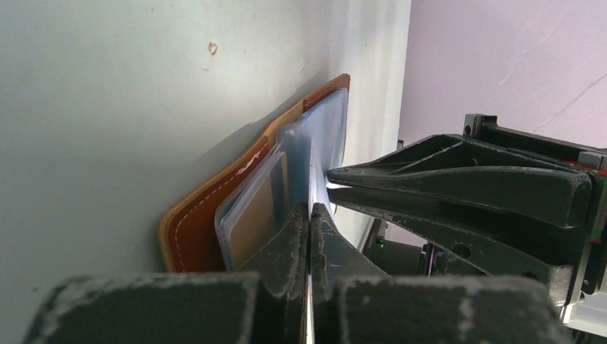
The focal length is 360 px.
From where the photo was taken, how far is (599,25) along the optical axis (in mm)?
516

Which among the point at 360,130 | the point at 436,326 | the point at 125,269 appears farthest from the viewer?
the point at 360,130

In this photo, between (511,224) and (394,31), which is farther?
(394,31)

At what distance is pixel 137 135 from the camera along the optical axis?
8.6cm

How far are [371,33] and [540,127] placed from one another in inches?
18.34

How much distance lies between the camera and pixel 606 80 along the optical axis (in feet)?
1.777

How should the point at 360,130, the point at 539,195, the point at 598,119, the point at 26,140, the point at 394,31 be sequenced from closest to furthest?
the point at 26,140, the point at 539,195, the point at 360,130, the point at 394,31, the point at 598,119

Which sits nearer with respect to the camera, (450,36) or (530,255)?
(530,255)

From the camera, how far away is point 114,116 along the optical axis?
7.9cm

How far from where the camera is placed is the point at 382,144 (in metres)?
0.469

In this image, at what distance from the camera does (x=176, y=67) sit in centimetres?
9.5

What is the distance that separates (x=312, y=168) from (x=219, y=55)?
0.070m

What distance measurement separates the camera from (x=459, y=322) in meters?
0.030

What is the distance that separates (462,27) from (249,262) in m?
0.626

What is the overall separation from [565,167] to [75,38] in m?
0.173

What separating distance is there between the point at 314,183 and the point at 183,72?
3.46 inches

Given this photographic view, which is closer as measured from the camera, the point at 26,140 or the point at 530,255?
the point at 26,140

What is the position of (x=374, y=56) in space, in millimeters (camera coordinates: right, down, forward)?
(68, -110, 337)

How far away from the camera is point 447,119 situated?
2.167 ft

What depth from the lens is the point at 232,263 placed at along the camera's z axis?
0.364ft

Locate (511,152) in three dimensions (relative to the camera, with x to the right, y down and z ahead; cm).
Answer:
(10.2, -1.0, 17.0)

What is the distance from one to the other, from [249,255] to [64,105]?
0.074 meters

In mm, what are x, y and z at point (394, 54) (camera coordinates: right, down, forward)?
(117, -152, 455)
